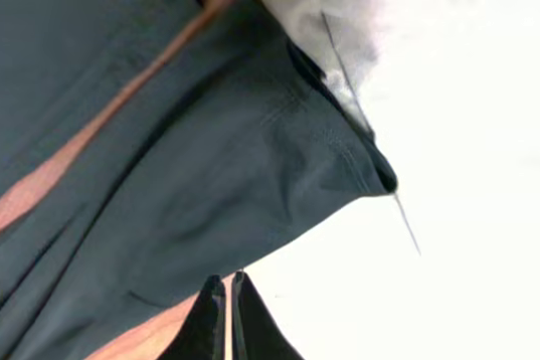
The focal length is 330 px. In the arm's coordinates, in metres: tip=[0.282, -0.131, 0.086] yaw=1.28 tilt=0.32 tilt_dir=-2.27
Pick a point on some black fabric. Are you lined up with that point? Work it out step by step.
Black fabric: at (229, 159)
Where the gripper would land: (275, 192)
Gap right in the picture ≈ -0.028 m
Gap up in the picture ≈ 0.017 m
Picture right, in the arm's axes = (cos(yaw), sin(yaw)) = (cos(1.28), sin(1.28)) = (0.287, 0.958)
Picture up, in the arm's axes = (-sin(yaw), cos(yaw)) = (-0.958, 0.287)
Move = gap right × picture right + gap up × picture up = -0.028 × (0.287, 0.958) + 0.017 × (-0.958, 0.287) = (-0.024, -0.022) m
Target = tip + move = (0.282, -0.131) + (-0.024, -0.022) = (0.258, -0.153) m
Length of the move = √((-0.024)² + (-0.022)²) = 0.033 m
Lined up (within 0.02 m)? 0.033 ≥ 0.02, so no
